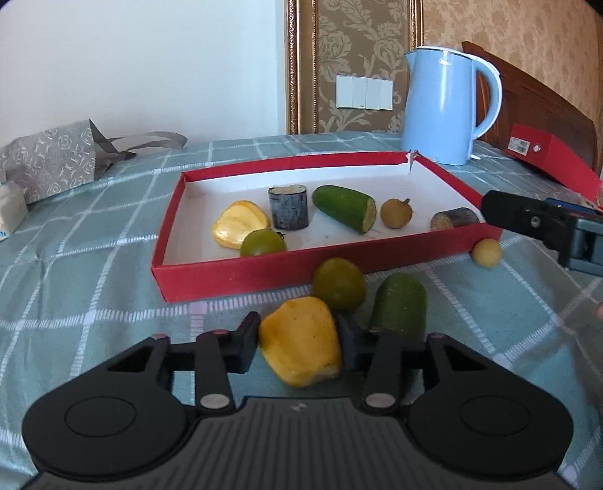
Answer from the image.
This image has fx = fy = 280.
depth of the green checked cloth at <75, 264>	22.0 centimetres
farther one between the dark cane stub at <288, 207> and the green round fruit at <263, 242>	The dark cane stub
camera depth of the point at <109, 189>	38.0 centimetres
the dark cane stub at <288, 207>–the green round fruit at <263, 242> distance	6.8 centimetres
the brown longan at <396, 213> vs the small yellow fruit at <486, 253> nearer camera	The small yellow fruit
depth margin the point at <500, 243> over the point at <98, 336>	9.7 centimetres
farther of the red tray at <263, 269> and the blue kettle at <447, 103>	The blue kettle
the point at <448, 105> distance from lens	43.0 centimetres
